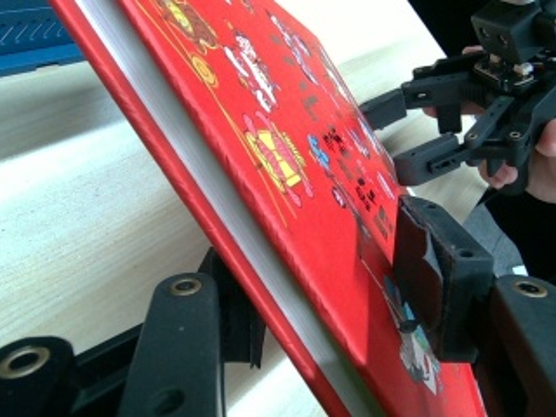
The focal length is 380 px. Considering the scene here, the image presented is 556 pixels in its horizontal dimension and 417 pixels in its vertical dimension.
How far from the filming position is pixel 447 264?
7.9cm

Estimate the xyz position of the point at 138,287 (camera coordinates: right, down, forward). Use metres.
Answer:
(-0.068, 0.038, 0.187)

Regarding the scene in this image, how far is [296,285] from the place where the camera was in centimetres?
7.1

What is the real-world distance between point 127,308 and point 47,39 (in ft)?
0.465

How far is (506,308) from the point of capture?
6.6 centimetres

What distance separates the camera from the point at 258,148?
0.082 meters

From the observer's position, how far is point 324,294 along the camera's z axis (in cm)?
7.0

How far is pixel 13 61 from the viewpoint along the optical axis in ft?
0.628

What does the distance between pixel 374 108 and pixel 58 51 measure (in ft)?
0.672

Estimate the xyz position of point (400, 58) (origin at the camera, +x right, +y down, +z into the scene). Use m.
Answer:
(0.134, -0.165, 0.402)

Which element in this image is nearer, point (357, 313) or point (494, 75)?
point (357, 313)

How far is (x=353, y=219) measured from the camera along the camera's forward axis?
11.9 centimetres

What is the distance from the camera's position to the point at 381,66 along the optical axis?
0.377m

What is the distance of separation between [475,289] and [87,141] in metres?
0.194

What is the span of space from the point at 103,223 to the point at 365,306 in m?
0.151

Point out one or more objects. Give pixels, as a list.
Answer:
- red picture book (284,131)

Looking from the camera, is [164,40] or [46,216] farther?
[46,216]

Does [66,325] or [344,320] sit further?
[66,325]
